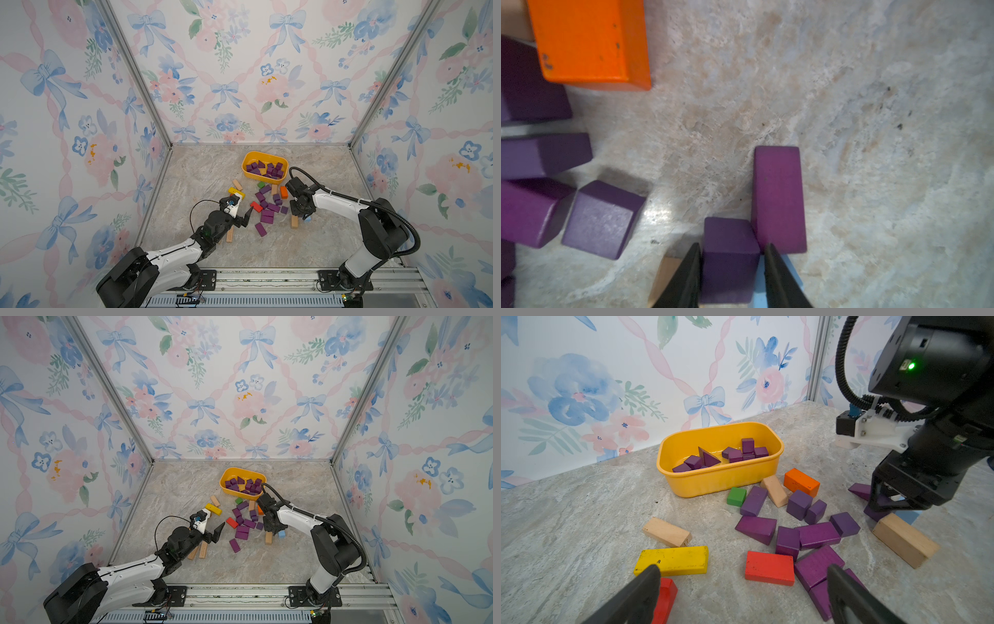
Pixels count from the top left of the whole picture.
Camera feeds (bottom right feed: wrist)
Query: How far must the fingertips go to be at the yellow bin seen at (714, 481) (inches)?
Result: 9.0
